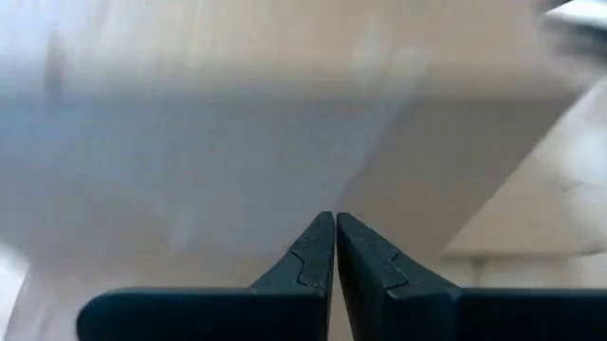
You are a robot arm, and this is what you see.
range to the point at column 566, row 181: 34.7 centimetres.
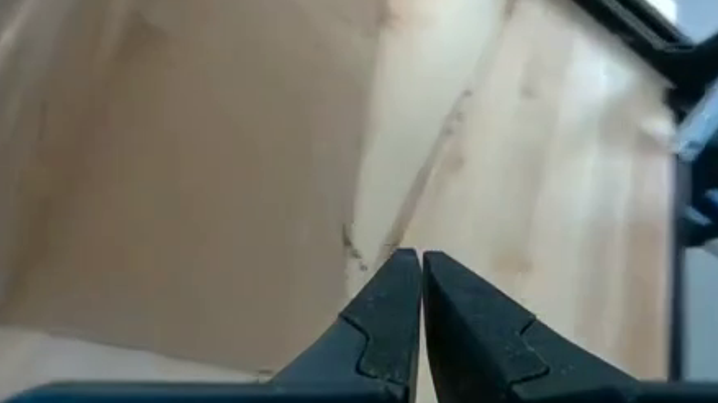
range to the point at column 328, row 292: 29.7 centimetres.
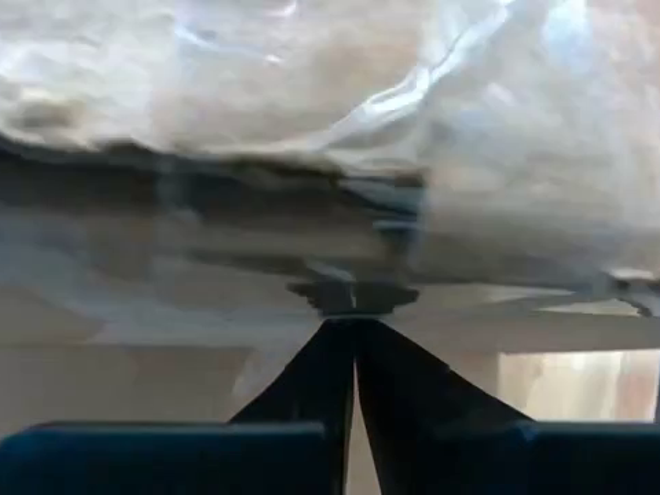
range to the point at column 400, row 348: 8.1 centimetres.
